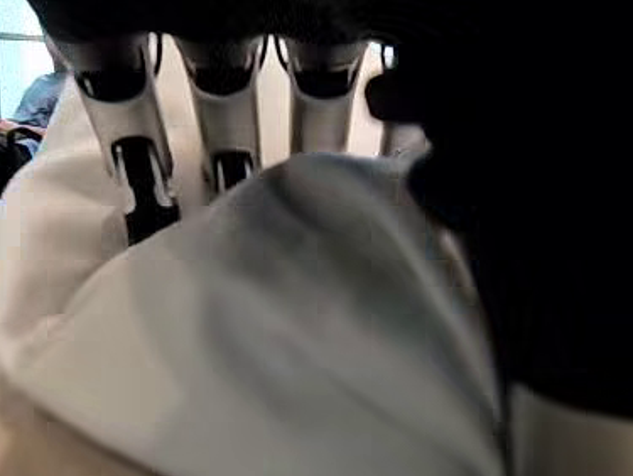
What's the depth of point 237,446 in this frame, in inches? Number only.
3.3
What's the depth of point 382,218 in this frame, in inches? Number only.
3.5
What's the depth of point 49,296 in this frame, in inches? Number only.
4.8
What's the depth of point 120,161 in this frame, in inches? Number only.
4.7
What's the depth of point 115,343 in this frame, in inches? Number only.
4.0
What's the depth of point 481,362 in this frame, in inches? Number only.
3.1
